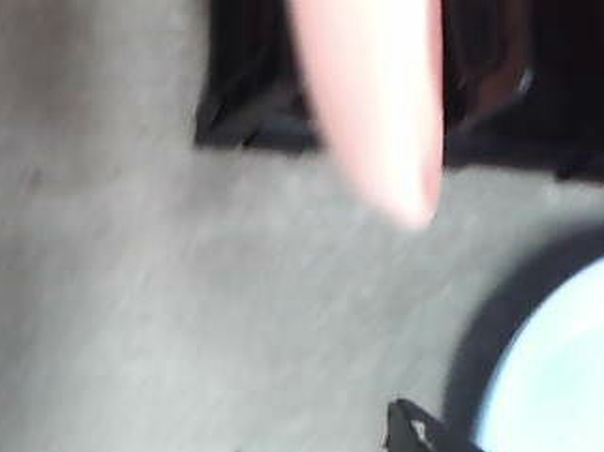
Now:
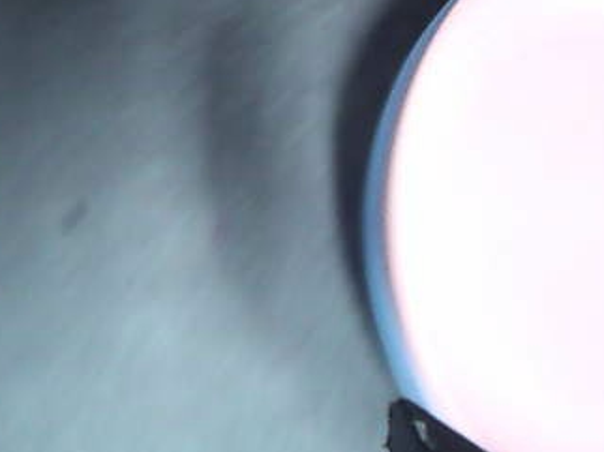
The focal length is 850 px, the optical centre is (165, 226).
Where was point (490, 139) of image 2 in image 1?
[571, 405]
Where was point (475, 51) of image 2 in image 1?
[562, 335]
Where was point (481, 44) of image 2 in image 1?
[567, 329]
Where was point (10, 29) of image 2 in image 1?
[198, 301]
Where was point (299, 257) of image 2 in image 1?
out of view
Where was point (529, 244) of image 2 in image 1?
out of view
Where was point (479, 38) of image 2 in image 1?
[566, 325]
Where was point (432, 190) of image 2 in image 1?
[524, 447]
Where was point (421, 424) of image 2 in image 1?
on the gripper
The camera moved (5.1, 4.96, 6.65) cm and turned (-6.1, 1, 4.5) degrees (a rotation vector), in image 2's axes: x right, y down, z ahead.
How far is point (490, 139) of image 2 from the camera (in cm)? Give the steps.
Same point in image 1: (571, 405)
Lens distortion: small
Without the rotation = (571, 405) rotated by (6.1, -1, -4.5) degrees = (556, 280)
Shift in y = 280 - 139 = 141 px
Pixels from centre = 280 - 226 = 54 px
Depth = (focal length * move down - pixels from centre * move ahead) / shift = (850 * 4.96 - 54 * 6.65) / 141 = (4216 - 359.1) / 141 = 3856.9 / 141 = 27.4 cm
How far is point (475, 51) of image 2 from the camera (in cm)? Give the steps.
Same point in image 1: (562, 335)
Lens distortion: small
Without the rotation = (562, 335) rotated by (6.1, -1, -4.5) degrees = (545, 213)
Shift in y = 213 - 51 = 162 px
Pixels from centre = 213 - 226 = -13 px
Depth = (focal length * move down - pixels from centre * move ahead) / shift = (850 * 4.96 - (-13) * 6.65) / 162 = (4216 - (-86.45)) / 162 = 4302.45 / 162 = 26.6 cm
